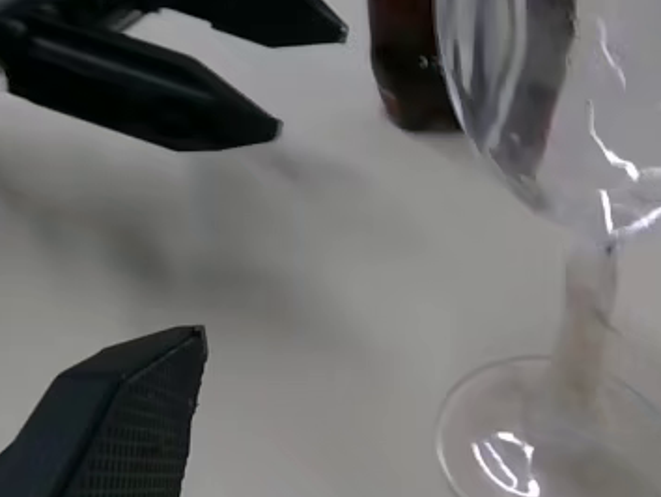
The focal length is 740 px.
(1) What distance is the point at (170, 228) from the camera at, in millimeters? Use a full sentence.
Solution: The range from the camera to the point at (170, 228) is 302 mm.
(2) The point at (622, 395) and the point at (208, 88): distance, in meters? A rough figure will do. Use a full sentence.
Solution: The real-world distance between the point at (622, 395) and the point at (208, 88) is approximately 0.15 m.
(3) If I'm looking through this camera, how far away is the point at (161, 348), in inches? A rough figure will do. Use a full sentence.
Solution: The point at (161, 348) sits 3 in from the camera.
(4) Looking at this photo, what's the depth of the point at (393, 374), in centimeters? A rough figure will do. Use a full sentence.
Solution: The depth of the point at (393, 374) is 23 cm.
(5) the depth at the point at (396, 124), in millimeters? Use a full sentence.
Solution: The camera is separated from the point at (396, 124) by 365 mm.
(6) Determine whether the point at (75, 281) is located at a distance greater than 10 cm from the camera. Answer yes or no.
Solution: yes
